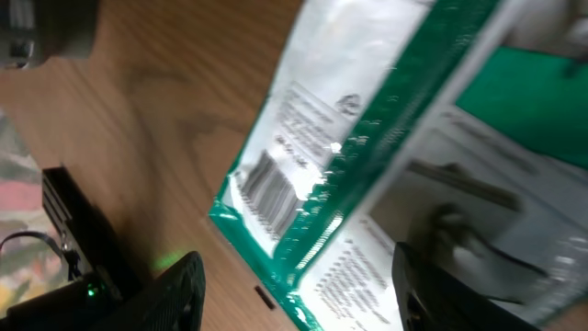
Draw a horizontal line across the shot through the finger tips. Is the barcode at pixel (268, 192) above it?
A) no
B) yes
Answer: B
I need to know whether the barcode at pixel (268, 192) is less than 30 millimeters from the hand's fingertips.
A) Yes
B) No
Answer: B
